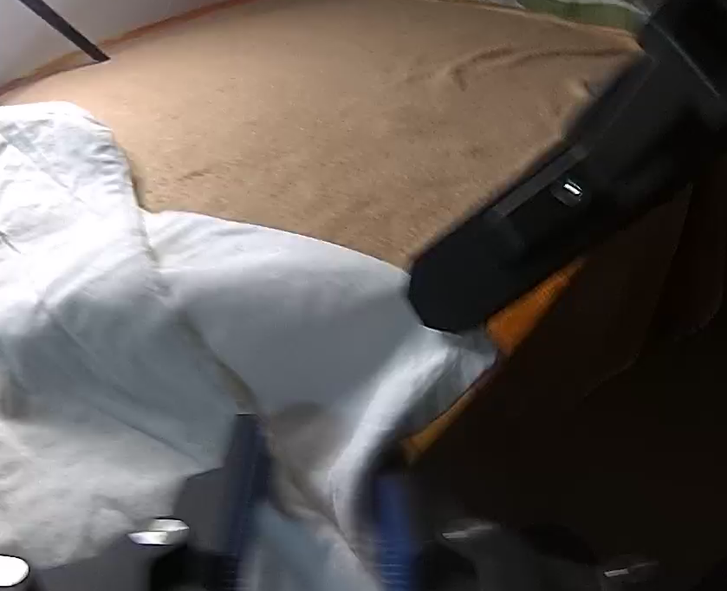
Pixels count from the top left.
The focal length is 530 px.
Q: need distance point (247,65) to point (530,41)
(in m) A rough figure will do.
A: 0.24 metres.
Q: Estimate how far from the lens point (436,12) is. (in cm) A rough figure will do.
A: 50 centimetres.
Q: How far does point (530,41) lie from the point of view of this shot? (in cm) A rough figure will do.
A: 41 centimetres.
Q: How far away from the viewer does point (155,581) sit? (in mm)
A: 66 millimetres.
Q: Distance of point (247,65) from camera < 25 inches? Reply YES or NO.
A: YES.
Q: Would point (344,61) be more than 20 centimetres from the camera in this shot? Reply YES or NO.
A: YES.
